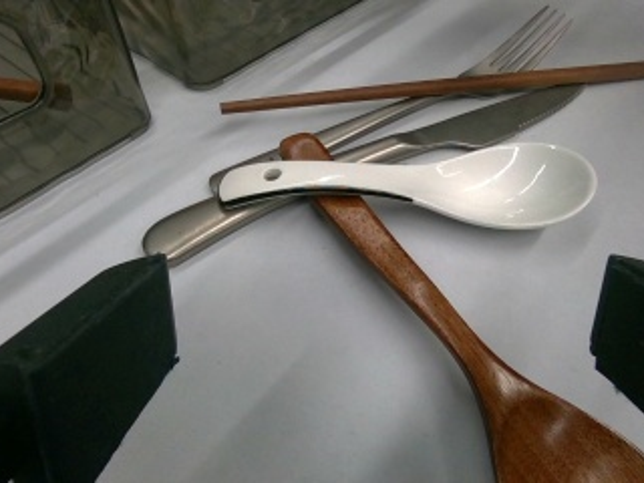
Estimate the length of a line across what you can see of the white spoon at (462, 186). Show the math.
Physical span ≈ 13.2 cm
Edges: (220, 186), (594, 186)
Apparent span = 594 − 220 = 374 px
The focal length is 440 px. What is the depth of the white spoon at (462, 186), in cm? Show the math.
Distance from the camera = focal length × physical span / apparent span = 440 × 13.2 / 374 = 15.5 cm
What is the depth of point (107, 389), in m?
0.07
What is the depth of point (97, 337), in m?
0.07
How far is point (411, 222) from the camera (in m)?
0.17
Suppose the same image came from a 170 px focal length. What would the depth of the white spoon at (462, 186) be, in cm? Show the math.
Distance from the camera = focal length × physical span / apparent span = 170 × 13.2 / 374 = 6.0 cm
